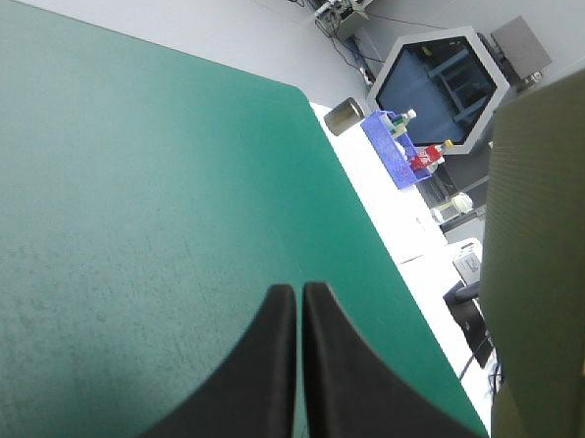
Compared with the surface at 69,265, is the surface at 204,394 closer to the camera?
yes
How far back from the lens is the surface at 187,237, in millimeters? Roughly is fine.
about 509 mm
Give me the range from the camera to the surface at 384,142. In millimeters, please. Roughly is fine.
about 1573 mm
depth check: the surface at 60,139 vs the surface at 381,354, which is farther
the surface at 381,354
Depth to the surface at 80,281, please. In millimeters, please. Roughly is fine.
about 394 mm
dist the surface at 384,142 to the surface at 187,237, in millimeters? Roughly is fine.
about 1171 mm
